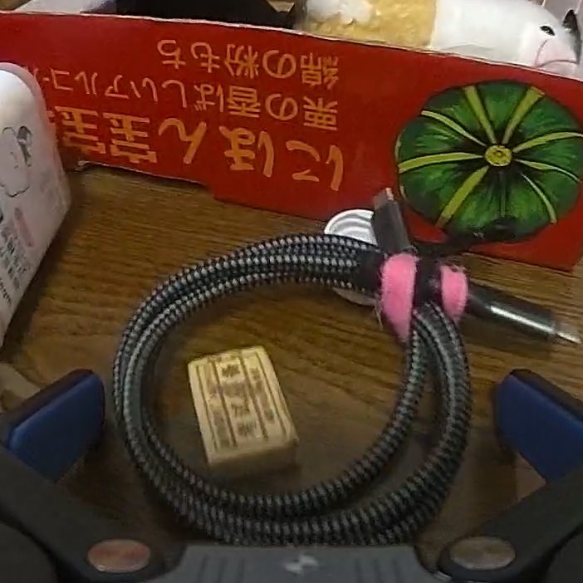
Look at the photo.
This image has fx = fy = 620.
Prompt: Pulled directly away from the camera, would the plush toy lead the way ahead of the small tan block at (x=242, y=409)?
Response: yes

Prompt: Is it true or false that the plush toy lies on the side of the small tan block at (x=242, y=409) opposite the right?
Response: false

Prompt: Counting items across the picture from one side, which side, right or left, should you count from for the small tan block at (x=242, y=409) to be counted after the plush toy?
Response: right

